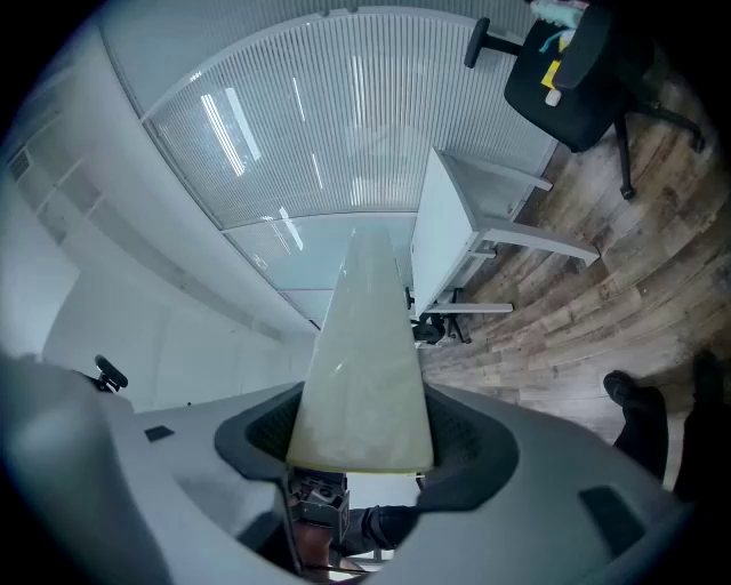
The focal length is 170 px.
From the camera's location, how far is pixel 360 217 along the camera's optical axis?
44.00 inches

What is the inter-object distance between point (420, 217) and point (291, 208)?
847 mm

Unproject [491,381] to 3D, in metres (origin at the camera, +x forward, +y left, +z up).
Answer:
(1.169, -1.043, -0.715)

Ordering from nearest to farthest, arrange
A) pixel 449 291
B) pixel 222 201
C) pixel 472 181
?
pixel 472 181 < pixel 222 201 < pixel 449 291

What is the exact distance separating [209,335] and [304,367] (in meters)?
2.10

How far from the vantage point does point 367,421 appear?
83 millimetres

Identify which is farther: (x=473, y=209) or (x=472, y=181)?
(x=472, y=181)

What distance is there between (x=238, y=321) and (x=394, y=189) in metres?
3.08

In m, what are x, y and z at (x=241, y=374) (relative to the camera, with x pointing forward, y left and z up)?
(2.505, 2.220, -1.394)

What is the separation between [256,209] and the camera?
40.50 inches

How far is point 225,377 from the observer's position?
7.044 feet

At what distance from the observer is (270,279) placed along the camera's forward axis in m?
1.87

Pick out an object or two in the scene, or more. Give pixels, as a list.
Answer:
- board [360, 354]

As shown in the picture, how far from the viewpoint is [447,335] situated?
2.03 m

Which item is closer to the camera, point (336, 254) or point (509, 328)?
point (509, 328)

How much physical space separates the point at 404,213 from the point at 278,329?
374.3 cm

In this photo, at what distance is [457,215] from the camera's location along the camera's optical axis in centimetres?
48.2

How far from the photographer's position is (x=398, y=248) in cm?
138.1
